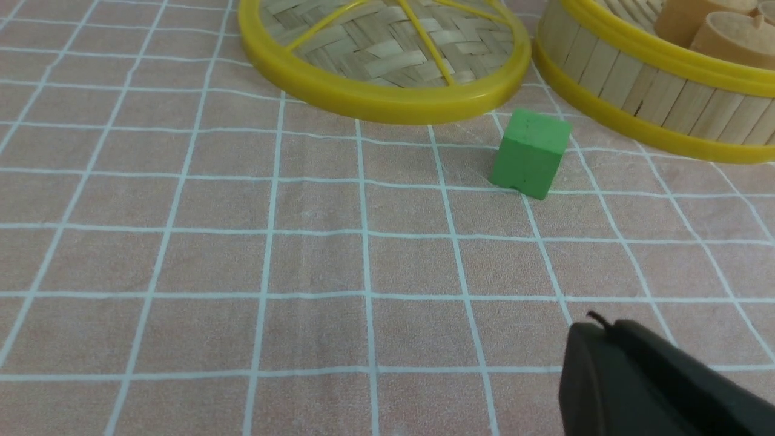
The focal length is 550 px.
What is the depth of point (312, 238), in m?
0.281
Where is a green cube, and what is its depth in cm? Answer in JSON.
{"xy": [534, 144], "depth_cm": 30.7}
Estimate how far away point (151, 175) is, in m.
0.296
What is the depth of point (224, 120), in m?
0.337
